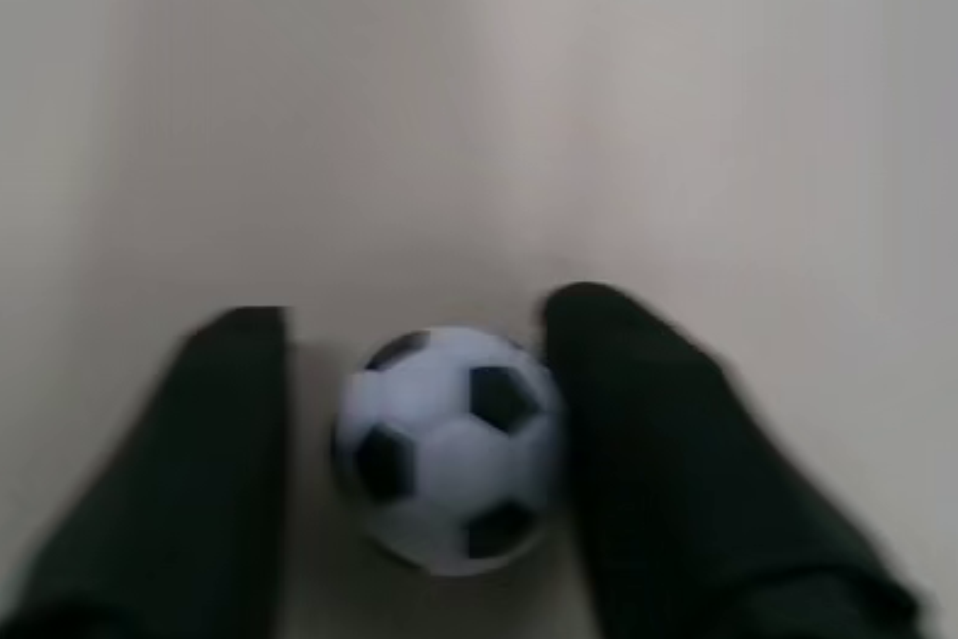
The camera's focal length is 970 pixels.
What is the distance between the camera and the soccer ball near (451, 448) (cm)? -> 7.9 cm
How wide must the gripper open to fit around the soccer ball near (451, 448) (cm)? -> 2.0 cm
